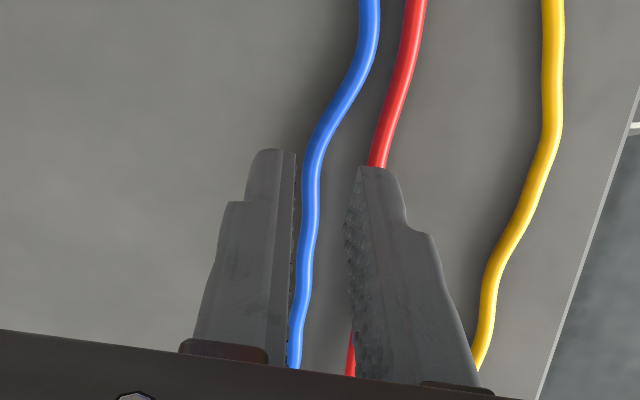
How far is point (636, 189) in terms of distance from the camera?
113.0 cm

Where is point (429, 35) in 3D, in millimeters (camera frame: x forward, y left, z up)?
(170, -33, 49)

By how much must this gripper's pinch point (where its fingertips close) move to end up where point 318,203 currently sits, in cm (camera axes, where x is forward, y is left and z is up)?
(3.8, 0.1, -0.4)

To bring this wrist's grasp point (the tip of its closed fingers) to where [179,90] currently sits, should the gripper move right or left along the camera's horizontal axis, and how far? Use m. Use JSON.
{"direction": "left", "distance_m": 0.043}

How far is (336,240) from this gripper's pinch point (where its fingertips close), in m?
0.054

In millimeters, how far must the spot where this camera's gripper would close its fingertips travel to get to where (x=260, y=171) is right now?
24

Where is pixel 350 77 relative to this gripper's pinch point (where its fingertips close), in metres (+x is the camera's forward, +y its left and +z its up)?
(0.017, -0.009, 0.034)

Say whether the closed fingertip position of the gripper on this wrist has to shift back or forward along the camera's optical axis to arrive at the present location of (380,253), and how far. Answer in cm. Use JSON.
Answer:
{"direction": "back", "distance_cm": 3.8}

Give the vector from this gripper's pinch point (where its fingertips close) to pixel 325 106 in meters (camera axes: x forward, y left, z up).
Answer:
(0.027, -0.002, 0.027)

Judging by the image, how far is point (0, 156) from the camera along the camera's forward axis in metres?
0.185

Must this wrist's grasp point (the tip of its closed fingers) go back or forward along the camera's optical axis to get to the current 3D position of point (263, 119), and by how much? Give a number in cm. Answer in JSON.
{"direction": "forward", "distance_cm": 2.9}

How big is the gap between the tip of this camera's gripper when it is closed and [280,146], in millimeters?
38

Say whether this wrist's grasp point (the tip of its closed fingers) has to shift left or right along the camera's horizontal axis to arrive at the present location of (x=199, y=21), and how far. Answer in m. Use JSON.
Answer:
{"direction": "left", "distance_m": 0.035}

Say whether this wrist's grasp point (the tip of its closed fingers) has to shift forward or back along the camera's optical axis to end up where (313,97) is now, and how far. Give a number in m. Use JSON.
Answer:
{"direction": "forward", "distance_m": 0.026}

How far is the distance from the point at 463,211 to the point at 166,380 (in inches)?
6.06

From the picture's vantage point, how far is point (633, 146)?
1086 mm

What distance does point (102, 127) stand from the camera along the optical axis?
0.181 m

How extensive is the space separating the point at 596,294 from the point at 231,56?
1277mm

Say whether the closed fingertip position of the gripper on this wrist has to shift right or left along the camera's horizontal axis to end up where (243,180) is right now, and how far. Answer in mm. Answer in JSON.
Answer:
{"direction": "left", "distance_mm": 26}

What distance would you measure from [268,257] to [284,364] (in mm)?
25
